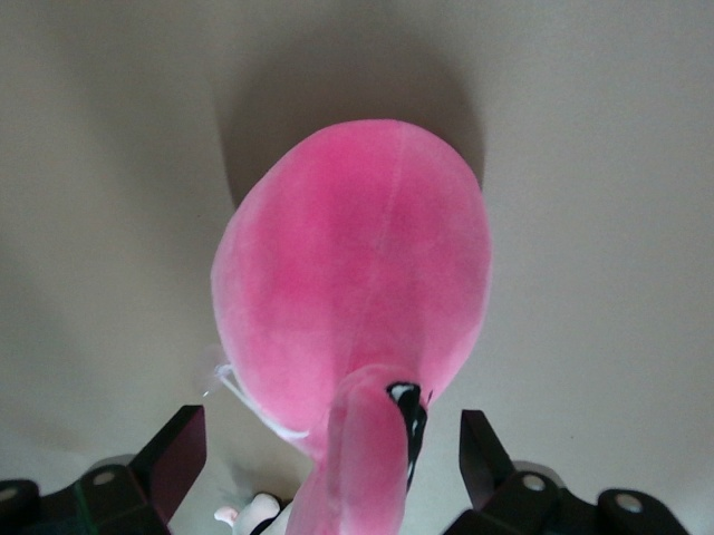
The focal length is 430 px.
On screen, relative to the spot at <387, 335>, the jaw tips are lower.
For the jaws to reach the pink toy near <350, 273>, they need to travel 7 mm right, 62 mm up and 3 mm forward.
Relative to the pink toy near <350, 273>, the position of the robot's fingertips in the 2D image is lower.
